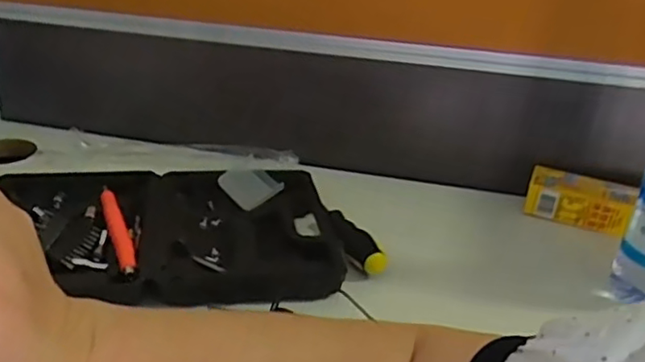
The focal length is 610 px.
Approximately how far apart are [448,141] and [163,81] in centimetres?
36.5

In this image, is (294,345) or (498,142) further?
(498,142)

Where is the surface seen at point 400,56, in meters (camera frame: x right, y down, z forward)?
(0.088, -0.140, 0.697)

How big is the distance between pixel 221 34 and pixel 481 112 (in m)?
0.318

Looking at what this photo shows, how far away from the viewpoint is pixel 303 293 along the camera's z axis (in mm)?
533

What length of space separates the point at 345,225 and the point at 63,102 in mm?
478

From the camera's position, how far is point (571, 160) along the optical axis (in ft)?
2.388

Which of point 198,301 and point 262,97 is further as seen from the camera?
point 262,97

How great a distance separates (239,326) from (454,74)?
46.8cm

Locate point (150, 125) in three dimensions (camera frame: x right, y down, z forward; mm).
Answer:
(-234, -76, 822)

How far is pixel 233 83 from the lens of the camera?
0.735 m

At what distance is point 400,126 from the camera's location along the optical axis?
28.93 inches

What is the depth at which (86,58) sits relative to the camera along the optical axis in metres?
0.791

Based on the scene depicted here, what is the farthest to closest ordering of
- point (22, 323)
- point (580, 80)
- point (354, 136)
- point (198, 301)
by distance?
1. point (354, 136)
2. point (580, 80)
3. point (198, 301)
4. point (22, 323)

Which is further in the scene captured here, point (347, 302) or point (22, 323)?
point (347, 302)

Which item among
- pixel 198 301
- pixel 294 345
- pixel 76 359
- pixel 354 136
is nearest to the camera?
pixel 76 359

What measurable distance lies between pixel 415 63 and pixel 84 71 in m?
0.437

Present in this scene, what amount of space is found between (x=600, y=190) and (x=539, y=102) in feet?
0.383

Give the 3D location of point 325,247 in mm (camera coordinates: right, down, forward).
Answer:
(3, 62, 569)

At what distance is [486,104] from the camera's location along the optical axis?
71.4 centimetres

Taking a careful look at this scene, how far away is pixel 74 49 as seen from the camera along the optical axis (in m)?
0.788

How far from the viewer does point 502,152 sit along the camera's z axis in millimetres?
739

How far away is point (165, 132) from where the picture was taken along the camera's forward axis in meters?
0.818
